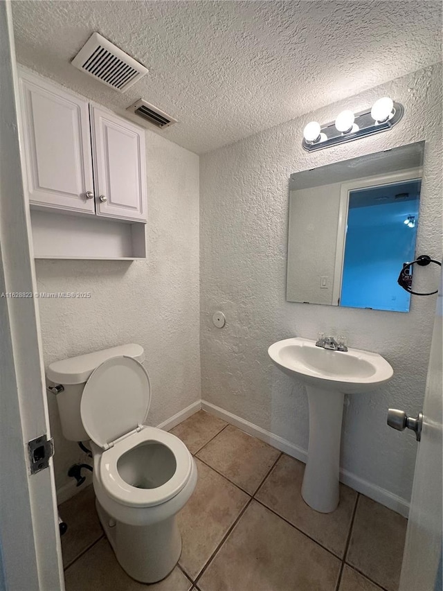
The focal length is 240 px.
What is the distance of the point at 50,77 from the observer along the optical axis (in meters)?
1.14

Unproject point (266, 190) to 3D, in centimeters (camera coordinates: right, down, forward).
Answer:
(30, -70, 162)

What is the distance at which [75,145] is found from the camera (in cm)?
113

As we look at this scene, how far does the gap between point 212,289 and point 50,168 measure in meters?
1.25

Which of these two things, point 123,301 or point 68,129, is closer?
point 68,129

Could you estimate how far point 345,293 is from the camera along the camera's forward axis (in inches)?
54.9

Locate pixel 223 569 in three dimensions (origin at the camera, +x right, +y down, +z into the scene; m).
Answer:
(0.01, 1.21, 1.07)

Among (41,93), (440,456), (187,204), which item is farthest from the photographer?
(187,204)

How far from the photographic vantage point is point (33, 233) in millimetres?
1186

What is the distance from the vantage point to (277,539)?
1.19 metres

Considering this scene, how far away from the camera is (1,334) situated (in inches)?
16.3

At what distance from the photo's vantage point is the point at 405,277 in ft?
3.90

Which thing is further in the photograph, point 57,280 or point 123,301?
point 123,301

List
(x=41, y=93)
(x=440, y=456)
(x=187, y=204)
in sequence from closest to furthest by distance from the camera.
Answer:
1. (x=440, y=456)
2. (x=41, y=93)
3. (x=187, y=204)

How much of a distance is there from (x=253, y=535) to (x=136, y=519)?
2.17ft

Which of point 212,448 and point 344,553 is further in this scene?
point 212,448

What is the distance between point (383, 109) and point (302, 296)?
39.5 inches

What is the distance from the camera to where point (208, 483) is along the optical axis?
148 centimetres

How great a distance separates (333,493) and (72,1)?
7.92ft

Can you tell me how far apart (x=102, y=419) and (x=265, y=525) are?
1000mm

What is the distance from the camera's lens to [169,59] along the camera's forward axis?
1045 millimetres

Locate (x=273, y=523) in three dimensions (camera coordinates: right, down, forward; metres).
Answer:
(0.27, 1.19, 1.26)

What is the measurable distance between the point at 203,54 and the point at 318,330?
1495 millimetres
